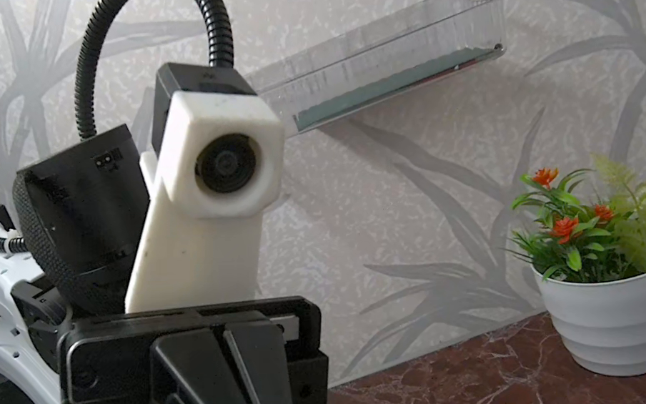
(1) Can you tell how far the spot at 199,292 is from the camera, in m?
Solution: About 0.176 metres from the camera.
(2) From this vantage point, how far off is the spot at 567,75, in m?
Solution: The spot at 567,75 sits about 0.694 metres away.
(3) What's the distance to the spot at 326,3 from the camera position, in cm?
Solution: It's 64.6 centimetres away.
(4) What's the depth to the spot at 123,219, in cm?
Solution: 21.8 centimetres, roughly.
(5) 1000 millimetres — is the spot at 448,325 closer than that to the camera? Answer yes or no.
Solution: yes
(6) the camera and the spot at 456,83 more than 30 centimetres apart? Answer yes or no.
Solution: yes
